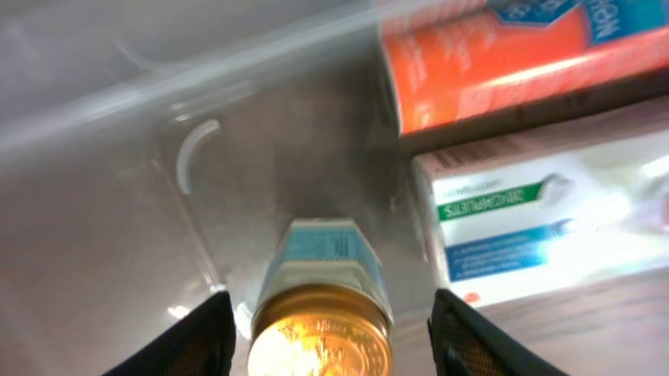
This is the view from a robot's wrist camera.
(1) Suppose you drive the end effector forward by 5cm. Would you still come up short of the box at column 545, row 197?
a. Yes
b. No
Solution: b.
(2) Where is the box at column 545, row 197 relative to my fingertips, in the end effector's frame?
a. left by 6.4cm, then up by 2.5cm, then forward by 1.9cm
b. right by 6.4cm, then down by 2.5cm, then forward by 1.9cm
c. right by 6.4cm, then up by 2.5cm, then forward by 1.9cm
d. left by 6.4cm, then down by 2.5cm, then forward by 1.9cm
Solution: c.
